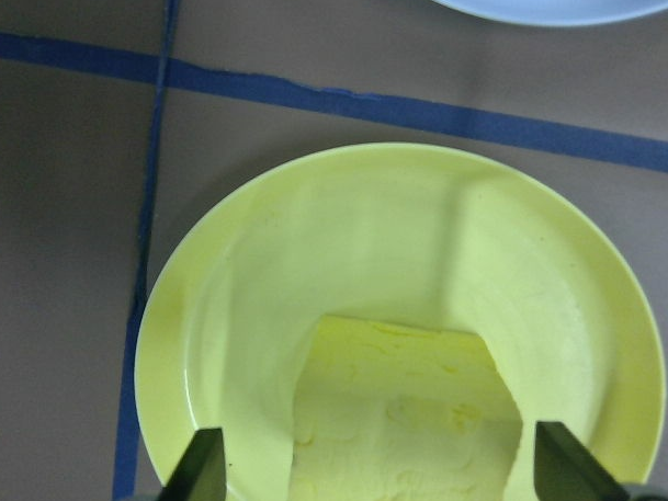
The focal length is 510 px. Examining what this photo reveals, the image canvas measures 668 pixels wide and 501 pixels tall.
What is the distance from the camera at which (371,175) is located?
0.18m

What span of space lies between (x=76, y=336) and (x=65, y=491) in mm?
78

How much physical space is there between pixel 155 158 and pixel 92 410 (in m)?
0.11

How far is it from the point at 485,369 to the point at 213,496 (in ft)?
0.29

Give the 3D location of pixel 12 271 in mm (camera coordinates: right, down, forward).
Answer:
(-134, 9, 213)

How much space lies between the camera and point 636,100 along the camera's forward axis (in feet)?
0.56

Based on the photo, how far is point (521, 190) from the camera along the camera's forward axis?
173 mm

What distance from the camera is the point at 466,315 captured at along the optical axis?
19.1cm

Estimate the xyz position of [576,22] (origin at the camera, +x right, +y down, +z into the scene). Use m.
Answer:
(0.075, -0.071, 0.156)

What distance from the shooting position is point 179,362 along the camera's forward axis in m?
0.20

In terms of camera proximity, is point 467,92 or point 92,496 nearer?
point 467,92

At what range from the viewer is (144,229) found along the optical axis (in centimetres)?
20.2

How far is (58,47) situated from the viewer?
0.628 ft

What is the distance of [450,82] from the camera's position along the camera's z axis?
0.583 ft

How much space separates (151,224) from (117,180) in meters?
0.02

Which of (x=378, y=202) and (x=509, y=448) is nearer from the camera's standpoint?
(x=509, y=448)

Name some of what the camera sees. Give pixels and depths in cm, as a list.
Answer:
- yellow block [406,423]: 13.7 cm
- yellow plate [259,276]: 19.5 cm

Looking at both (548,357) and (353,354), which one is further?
(548,357)
